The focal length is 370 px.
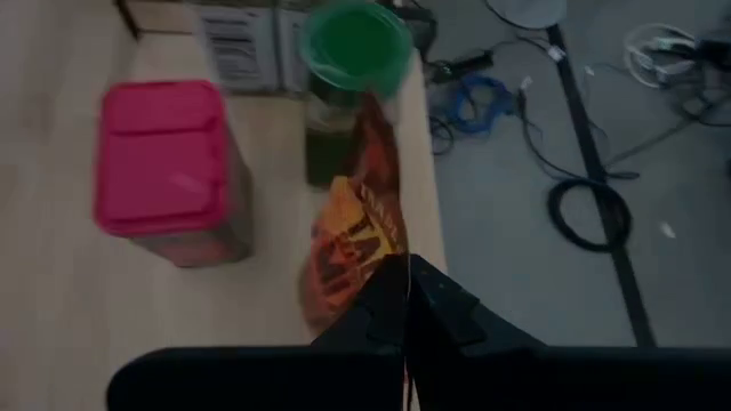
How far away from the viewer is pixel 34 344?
12.16 inches

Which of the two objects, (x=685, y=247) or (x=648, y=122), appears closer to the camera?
(x=685, y=247)

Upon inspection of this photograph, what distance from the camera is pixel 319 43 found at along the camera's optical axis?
0.136m

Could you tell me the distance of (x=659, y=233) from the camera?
4.444 ft

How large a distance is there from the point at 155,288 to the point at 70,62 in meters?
0.356

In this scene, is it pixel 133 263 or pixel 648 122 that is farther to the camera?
pixel 648 122

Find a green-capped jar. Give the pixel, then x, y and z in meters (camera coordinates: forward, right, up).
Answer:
[355,69], at (0.136, -0.005, 0.051)

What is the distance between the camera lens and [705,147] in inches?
60.10

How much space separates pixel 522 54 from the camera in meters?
1.576

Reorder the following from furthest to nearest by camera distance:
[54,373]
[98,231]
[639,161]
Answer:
[639,161], [98,231], [54,373]

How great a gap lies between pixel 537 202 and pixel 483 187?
7.99 inches

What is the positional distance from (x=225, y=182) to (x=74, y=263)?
28.8 centimetres

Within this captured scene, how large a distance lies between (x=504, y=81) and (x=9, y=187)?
60.80 inches

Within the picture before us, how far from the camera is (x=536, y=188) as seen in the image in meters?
1.356

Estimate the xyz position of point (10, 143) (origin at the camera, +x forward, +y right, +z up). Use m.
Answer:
(0.362, -0.355, 0.064)

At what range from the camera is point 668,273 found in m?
1.300

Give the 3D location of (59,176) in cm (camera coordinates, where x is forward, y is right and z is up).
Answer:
(35.8, -30.3, 3.1)

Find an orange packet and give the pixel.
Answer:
(355, 217)

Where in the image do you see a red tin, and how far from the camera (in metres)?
[166, 171], 0.140 metres

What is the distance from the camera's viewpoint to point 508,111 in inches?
57.59
